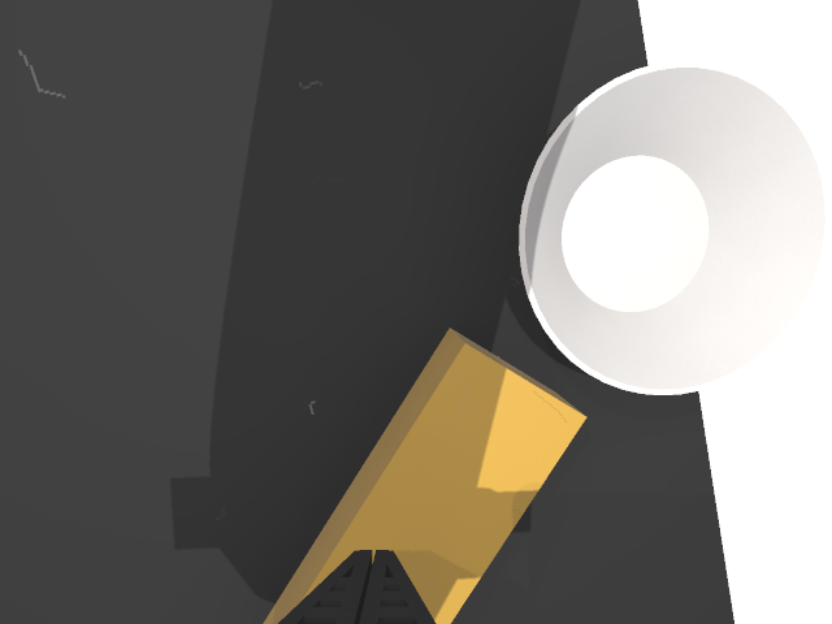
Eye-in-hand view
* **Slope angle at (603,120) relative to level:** 50°
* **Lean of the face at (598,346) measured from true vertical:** 40°
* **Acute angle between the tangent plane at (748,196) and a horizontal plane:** 50°
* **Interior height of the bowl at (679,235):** 2.2 centimeters
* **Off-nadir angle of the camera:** 10°
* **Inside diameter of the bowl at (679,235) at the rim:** 8.6 centimeters
